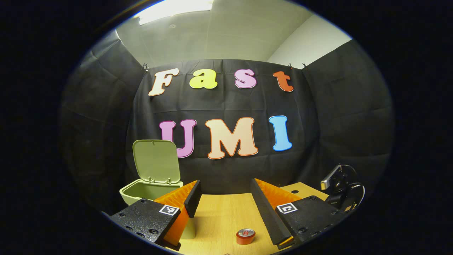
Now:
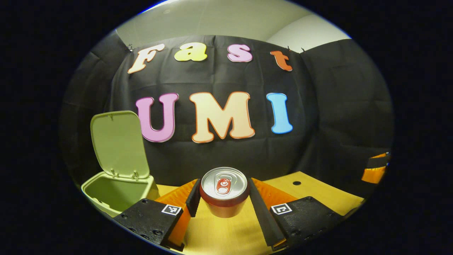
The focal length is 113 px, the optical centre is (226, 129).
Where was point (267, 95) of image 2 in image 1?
[269, 118]
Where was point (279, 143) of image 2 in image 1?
[279, 158]
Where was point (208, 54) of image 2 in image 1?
[218, 81]
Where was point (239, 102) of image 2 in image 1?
[245, 126]
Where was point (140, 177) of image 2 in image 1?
[172, 183]
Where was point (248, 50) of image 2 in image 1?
[252, 75]
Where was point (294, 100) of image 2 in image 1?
[294, 119]
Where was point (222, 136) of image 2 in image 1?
[231, 154]
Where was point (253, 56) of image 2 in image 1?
[257, 81]
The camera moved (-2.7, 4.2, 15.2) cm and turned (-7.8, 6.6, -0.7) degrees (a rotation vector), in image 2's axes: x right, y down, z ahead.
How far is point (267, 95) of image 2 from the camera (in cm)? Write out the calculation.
Match in image 1: (269, 118)
Lens distortion: too large to triangulate
Estimated depth ≈ 64.0 cm
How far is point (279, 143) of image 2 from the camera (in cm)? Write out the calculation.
Match in image 1: (279, 158)
Lens distortion: too large to triangulate
Estimated depth ≈ 64.7 cm
